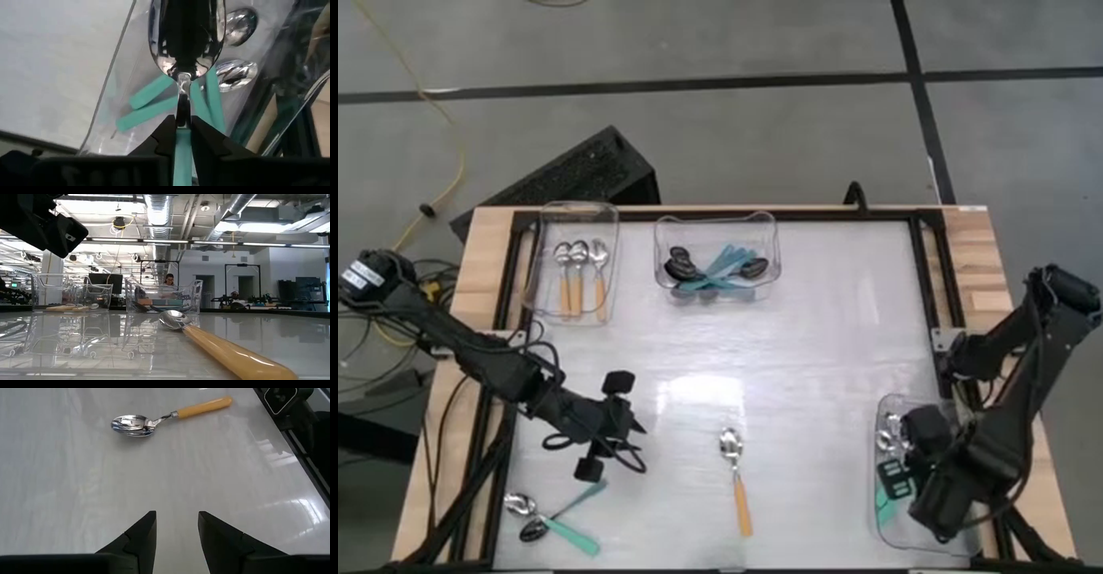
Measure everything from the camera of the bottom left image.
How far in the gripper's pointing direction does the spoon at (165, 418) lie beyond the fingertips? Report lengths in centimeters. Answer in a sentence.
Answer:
For the fingertips to be even with the spoon at (165, 418), the arm must advance 18.0 cm.
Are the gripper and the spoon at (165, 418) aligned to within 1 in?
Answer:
Nope.
